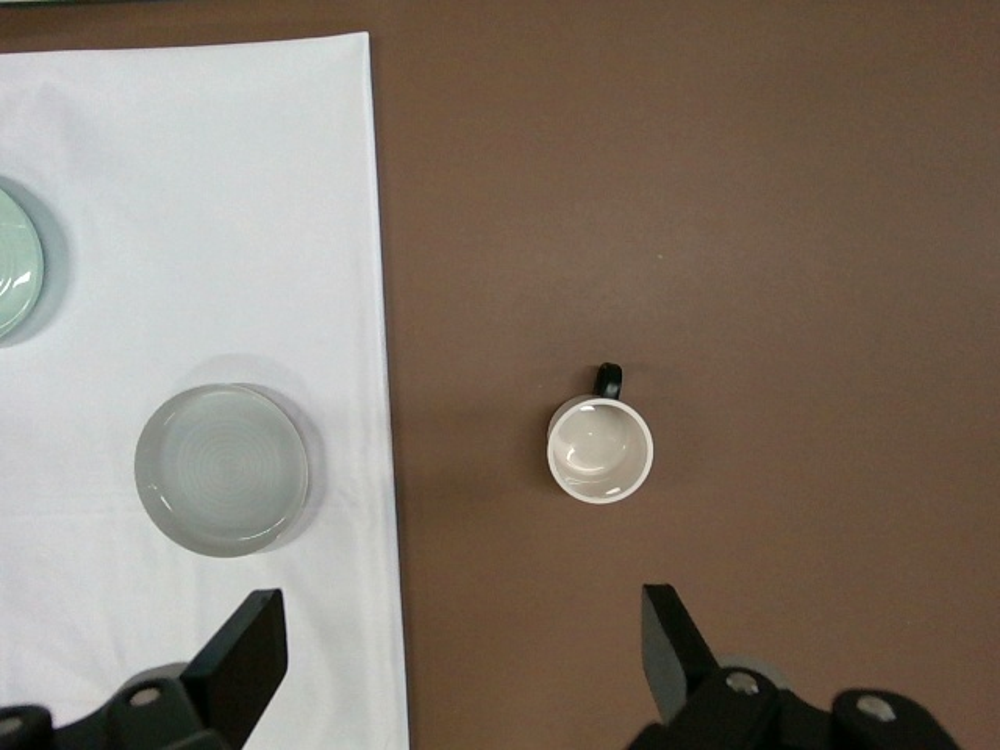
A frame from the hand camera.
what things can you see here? two plates, a mug, a white cloth and gripper fingers
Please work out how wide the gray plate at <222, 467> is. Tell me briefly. Side to side, the width of the gray plate at <222, 467> is about 0.186 meters.
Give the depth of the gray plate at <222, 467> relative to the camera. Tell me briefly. The gray plate at <222, 467> has a depth from the camera of 0.639 meters.
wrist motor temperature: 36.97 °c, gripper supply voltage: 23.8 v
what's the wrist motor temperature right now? the wrist motor is at 36.97 °c.
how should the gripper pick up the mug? grip it gently by the handle or across the rim so it doesn't chip or tip over.
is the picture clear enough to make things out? yes, it's fairly sharp and evenly lit, with soft shadows and a few small glare spots.
